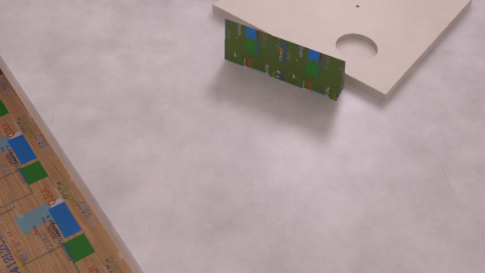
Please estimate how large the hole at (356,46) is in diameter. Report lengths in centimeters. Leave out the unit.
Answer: 4
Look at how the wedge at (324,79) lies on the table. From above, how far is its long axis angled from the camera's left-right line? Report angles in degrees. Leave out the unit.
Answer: 27
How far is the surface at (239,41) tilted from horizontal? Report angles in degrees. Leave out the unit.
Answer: 90
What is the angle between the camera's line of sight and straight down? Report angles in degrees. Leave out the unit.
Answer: 42
